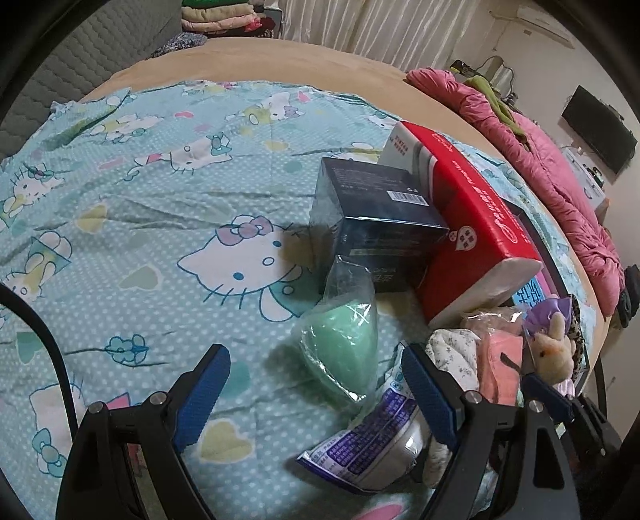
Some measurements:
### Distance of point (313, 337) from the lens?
10.9 cm

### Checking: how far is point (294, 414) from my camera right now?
12.1 cm

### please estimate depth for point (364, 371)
10.9 cm

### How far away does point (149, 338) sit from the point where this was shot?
11.2 cm

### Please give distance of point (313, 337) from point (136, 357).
10.0 cm

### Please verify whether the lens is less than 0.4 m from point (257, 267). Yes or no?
yes

